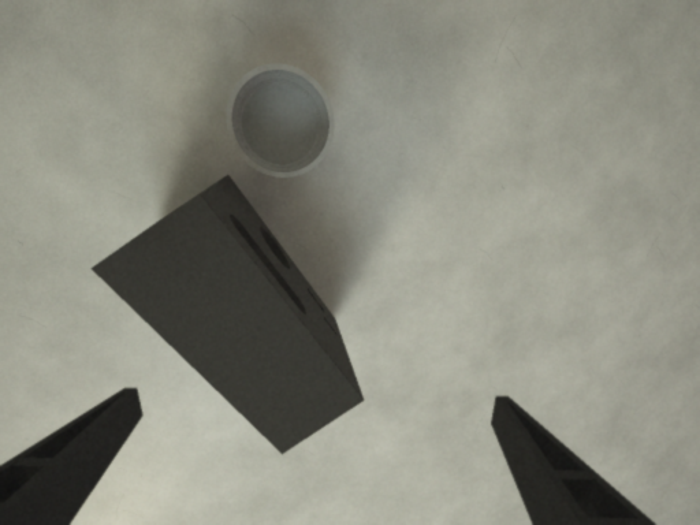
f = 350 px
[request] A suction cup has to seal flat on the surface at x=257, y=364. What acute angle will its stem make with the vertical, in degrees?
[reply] 0
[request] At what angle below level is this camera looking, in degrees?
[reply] 68
